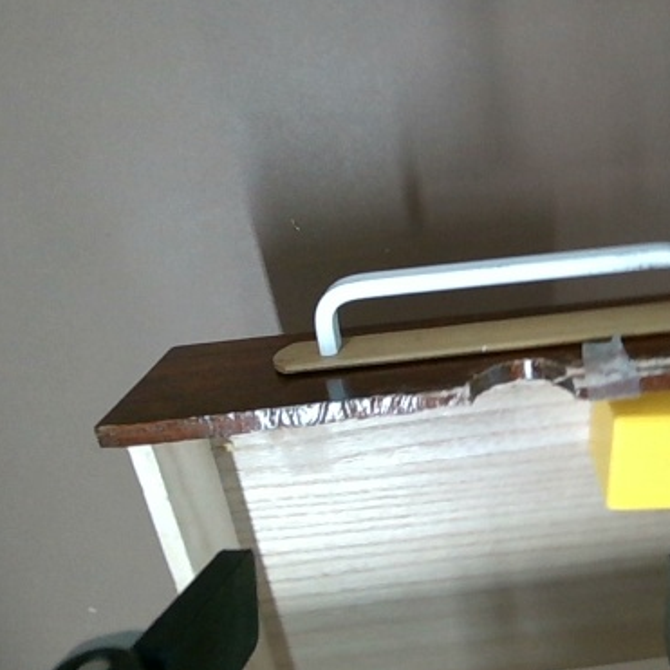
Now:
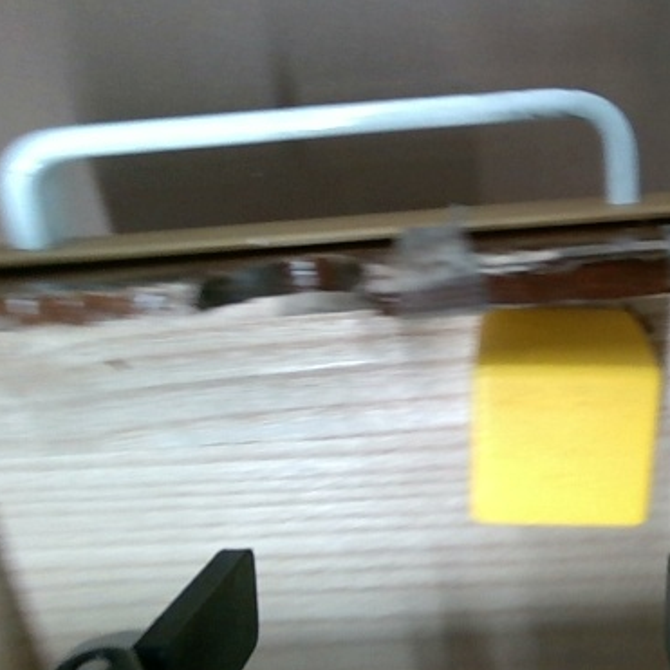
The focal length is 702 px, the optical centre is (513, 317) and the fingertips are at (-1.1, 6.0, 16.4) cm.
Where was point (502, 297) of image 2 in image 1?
[647, 387]
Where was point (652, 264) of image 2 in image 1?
out of view
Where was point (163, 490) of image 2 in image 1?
[370, 495]
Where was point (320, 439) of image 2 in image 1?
[481, 456]
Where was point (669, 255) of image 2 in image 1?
out of view
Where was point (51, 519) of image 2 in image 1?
[288, 518]
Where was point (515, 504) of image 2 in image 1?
[632, 498]
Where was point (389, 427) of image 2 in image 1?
[529, 445]
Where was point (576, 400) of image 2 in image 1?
out of view
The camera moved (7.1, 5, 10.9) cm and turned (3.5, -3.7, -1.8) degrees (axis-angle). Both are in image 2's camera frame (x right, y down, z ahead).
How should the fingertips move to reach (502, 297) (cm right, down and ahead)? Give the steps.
Match in image 1: (647, 387)
Lens distortion: small
Without the rotation = (647, 387) rotated by (-3.5, 3.7, 1.8) degrees = (693, 437)
Shift in x = 693 − 502 = 191 px
Pixels from centre = 693 − 513 = 180 px
Depth = (focal length × move right − pixels from centre × move ahead) / shift = (702 × 7.1 − 180 × 10.9) / 191 = (4984.2 − 1962) / 191 = 3022.2 / 191 = 15.8 cm
Right of the camera = (x − centre x) × depth / focal length = (502 − 513) × 15.8 / 702 = -0.2 cm
Down from the camera = (y − centre y) × depth / focal length = (297 − 317) × 15.8 / 702 = -0.5 cm
Offset = (right, down, depth) − fingertips = (-0.2, -0.5, 15.8) − (-1.1, 6.0, 16.4) = (0.9, -6.5, -0.6) cm
Between the fingers? no
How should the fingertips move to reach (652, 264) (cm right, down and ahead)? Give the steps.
Match in image 1: out of view, so can't triangulate
Estimated depth ≈ 15.2 cm
Right of the camera = (x − centre x) × depth / focal length = (652 − 513) × 15.2 / 702 = 3.0 cm
Down from the camera = (y − centre y) × depth / focal length = (264 − 317) × 15.2 / 702 = -1.1 cm
Offset = (right, down, depth) − fingertips = (3.0, -1.1, 15.2) − (-1.1, 6.0, 16.4) = (4.1, -7.1, -1.2) cm
Between the fingers? no
